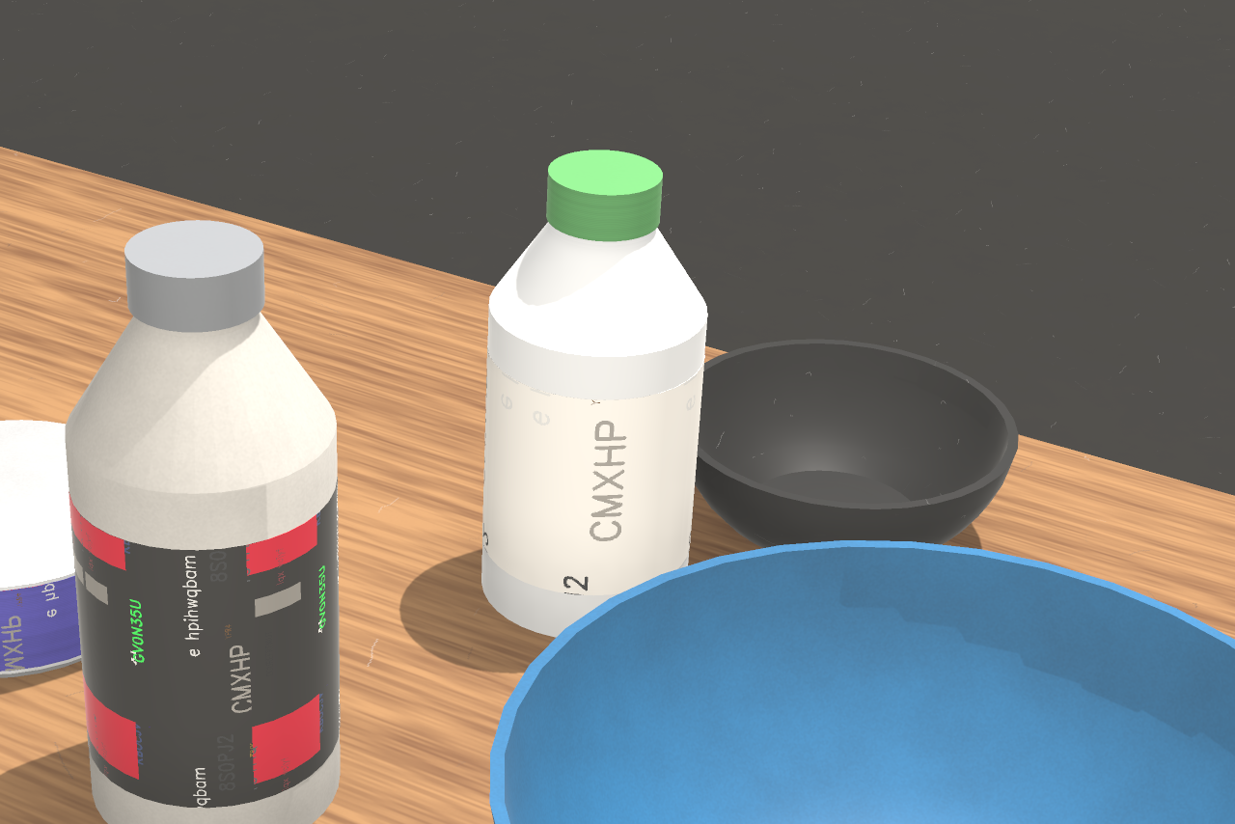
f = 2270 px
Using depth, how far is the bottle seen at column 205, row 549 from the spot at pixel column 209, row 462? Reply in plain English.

That's roughly 0.020 m.

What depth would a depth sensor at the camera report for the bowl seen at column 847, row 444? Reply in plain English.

Maybe 0.712 m.

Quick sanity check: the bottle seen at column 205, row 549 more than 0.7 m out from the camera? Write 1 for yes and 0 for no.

0

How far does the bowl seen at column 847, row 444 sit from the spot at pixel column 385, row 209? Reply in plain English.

That's roughly 1.754 m.

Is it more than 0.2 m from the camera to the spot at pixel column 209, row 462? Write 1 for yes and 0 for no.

1

